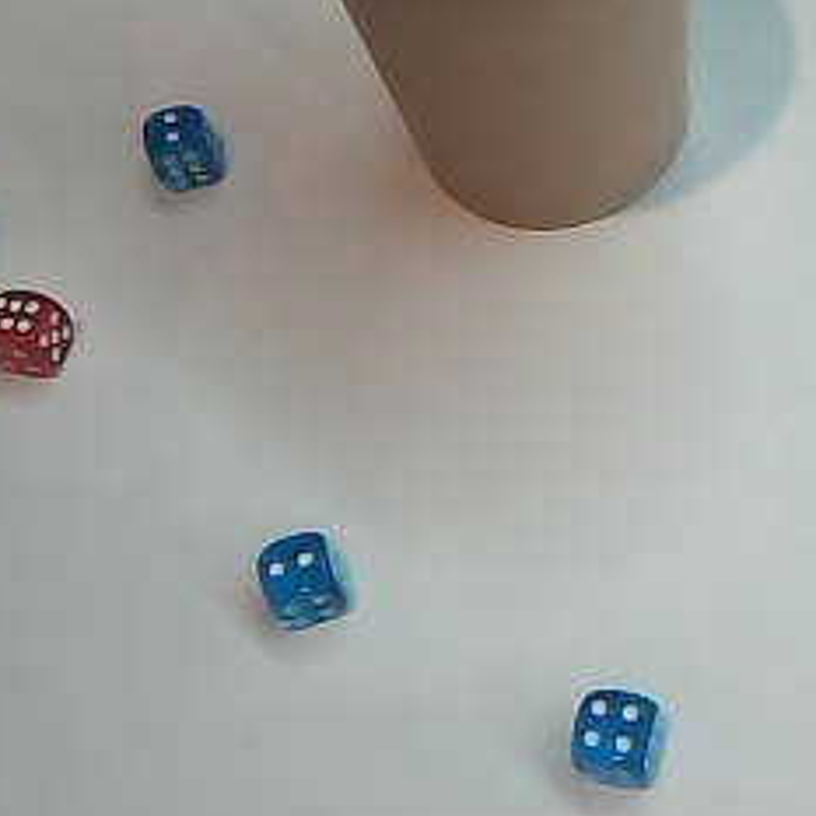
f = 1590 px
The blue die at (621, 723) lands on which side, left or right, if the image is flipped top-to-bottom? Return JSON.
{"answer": "right"}
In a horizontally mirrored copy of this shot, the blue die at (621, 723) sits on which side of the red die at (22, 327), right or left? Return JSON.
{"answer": "left"}
